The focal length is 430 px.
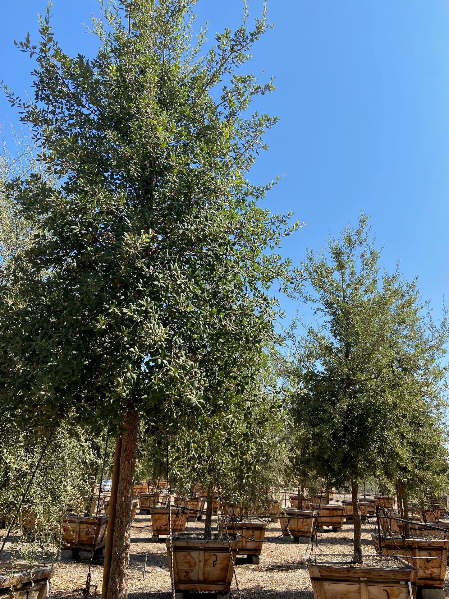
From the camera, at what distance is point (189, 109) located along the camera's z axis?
6.79m

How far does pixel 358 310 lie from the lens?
10938 millimetres

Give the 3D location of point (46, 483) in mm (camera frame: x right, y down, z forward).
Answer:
(-3472, 3594, 8391)

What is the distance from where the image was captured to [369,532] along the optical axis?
2389 centimetres

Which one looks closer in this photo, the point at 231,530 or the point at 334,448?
the point at 334,448

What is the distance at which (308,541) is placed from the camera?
19.3 m

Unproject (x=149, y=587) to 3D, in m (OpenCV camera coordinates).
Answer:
(-1.82, 7.04, 10.50)

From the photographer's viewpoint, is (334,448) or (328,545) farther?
(328,545)

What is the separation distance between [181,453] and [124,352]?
8.08ft

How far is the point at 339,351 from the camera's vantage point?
36.0 ft

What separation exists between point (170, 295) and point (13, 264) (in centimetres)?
457

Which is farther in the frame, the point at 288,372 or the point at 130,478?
the point at 288,372

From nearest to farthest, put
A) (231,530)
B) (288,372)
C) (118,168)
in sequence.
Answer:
(118,168)
(288,372)
(231,530)

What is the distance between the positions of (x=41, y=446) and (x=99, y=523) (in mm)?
6411

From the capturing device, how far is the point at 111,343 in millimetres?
5457

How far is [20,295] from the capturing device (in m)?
5.78

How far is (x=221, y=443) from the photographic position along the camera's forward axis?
648 cm

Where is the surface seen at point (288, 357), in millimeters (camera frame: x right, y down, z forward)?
(1945, 1775, 13117)

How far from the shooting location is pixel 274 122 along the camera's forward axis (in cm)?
707

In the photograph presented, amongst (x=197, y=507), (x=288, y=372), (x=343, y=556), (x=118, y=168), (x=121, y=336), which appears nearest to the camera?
(x=121, y=336)

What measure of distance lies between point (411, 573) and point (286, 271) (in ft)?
18.6

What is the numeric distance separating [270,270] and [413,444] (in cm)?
763

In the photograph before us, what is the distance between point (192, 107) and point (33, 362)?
15.1 ft
